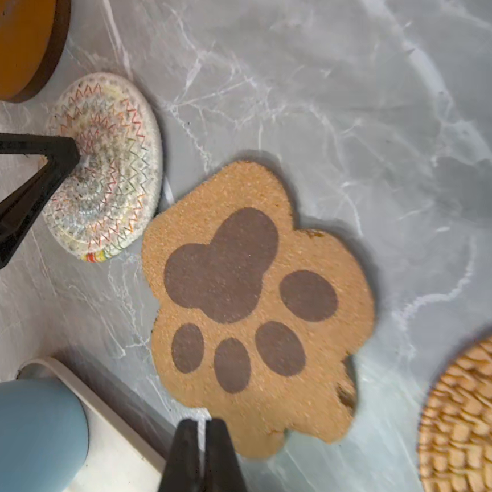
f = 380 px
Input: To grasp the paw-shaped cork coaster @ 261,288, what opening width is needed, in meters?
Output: 0.12m.
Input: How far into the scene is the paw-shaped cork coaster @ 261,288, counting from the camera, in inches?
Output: 7in.
